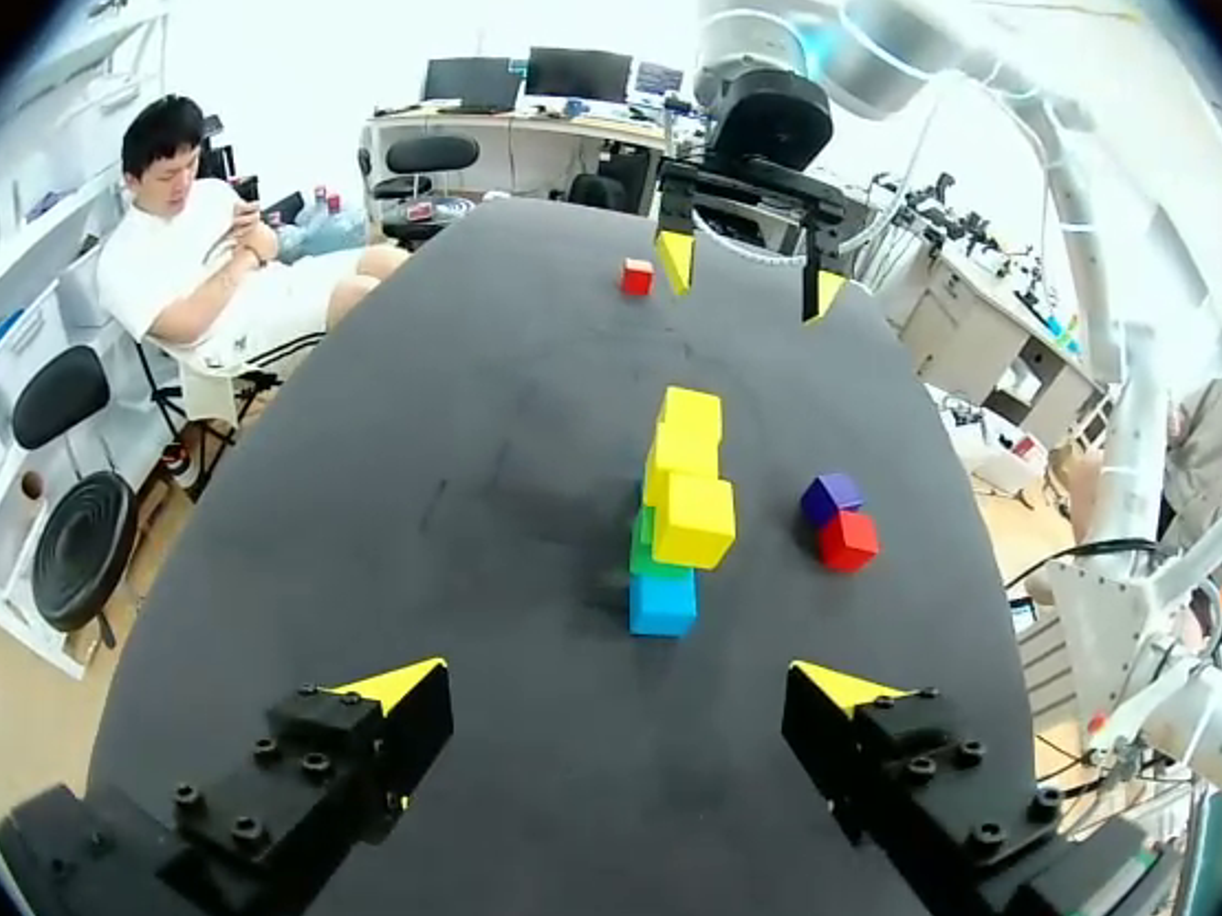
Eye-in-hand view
**Which side border of the image, left or right, has less space between it and the purple cube located at (831, 494)? Return JSON.**
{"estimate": "right"}

**What sign is the purple cube located at (831, 494)'s horizontal offset from centre if leftward counts as positive, positive or negative? Return JSON.**
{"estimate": "negative"}

**Project the centers of the red cube located at (846, 538) and the blue cube located at (661, 600) onto the image's horizontal axis. Which end of the resulting interval, right or left, comes from the red cube located at (846, 538)? Return JSON.**
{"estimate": "right"}

**A robot must reject the incorrect claim about distance to the camera. Which does it reject: the yellow cube located at (694, 520) is nearer or the red cube located at (846, 538) is nearer? Return JSON.**
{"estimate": "the red cube is nearer"}

**If someone denied that the purple cube located at (831, 494) is nearer the camera than the yellow cube located at (694, 520), would they be right or wrong? Return JSON.**
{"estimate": "right"}

